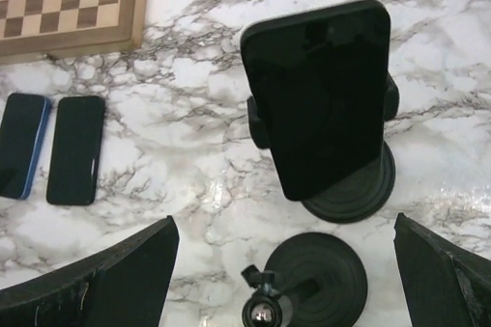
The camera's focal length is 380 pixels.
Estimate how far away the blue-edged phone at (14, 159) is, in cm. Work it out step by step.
Physical span ≈ 14.4 cm
Opposite edges: (5, 197), (30, 95)
Span in the image = √((30 - 5)² + (197 - 95)²) = 105 px
Depth = focal length × physical span / span in the image = 380 × 14.4 / 105 = 52.1 cm
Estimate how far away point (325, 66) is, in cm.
18.6
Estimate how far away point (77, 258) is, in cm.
47.5
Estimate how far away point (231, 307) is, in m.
0.422
